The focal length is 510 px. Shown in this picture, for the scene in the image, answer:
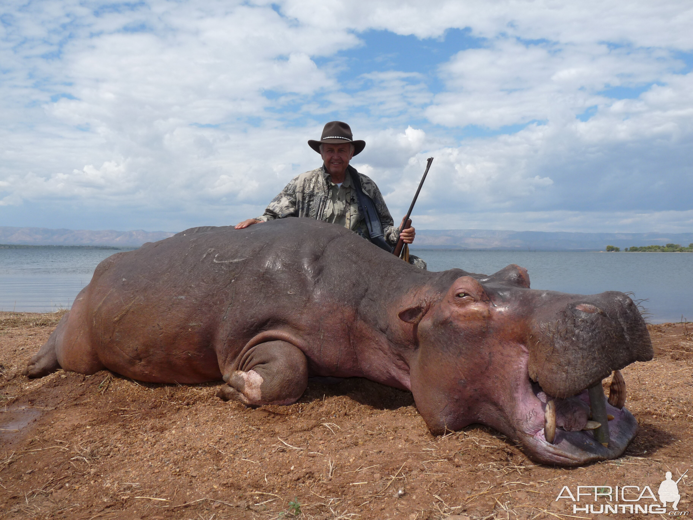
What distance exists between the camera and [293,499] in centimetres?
284

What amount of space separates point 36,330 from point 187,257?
16.7 feet

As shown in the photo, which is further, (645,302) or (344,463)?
(645,302)

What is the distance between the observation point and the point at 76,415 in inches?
176

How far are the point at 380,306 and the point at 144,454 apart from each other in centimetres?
206

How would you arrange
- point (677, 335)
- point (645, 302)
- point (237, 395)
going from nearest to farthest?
point (237, 395)
point (677, 335)
point (645, 302)

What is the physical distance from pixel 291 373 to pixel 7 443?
225cm

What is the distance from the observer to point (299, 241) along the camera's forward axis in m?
4.71

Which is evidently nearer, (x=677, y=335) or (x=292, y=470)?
(x=292, y=470)

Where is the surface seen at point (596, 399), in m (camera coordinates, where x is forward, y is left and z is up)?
(3.07, -1.50, -0.84)

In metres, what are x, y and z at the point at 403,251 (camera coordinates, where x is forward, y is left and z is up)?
(6.44, -0.72, 0.10)

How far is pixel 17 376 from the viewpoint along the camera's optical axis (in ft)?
18.7

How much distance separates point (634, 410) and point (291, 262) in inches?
120

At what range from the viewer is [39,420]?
4.44 metres

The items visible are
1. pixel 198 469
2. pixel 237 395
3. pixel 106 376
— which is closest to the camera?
pixel 198 469

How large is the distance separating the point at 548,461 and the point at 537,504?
452 millimetres

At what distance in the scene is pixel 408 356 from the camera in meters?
3.99

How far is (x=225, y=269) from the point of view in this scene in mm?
4684

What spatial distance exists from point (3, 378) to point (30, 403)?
1053 millimetres

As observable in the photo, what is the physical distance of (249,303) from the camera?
14.7ft

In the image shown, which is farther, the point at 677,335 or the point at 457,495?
the point at 677,335

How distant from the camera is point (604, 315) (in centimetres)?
285

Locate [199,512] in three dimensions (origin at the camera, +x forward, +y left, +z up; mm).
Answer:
(2807, 804, -1383)
